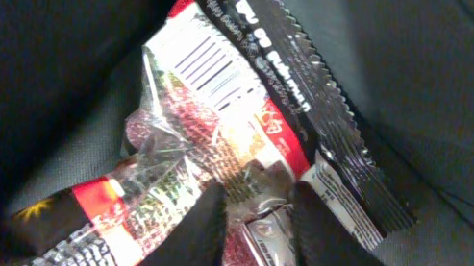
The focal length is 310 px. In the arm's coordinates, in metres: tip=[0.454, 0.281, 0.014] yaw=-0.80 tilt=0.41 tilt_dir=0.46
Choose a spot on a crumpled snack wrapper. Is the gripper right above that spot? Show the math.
Crumpled snack wrapper: at (237, 172)
Spot straight below the gripper: (253, 207)
Gap right in the image ≈ -0.005 m
Gap up in the image ≈ 0.011 m
Image right, in the arm's axes = (cos(yaw), sin(yaw)) = (cos(-0.80), sin(-0.80)) = (0.697, -0.717)
Image up, in the arm's axes = (-sin(yaw), cos(yaw)) = (0.717, 0.697)
Move = gap right × image right + gap up × image up = -0.005 × (0.697, -0.717) + 0.011 × (0.717, 0.697) = (0.004, 0.011) m
New position = tip + move = (0.454, 0.281) + (0.004, 0.011) = (0.458, 0.292) m
Distance to move = √(0.004² + 0.011²) = 0.012 m
Lined up (within 0.02 m)? 0.012 < 0.02, so yes
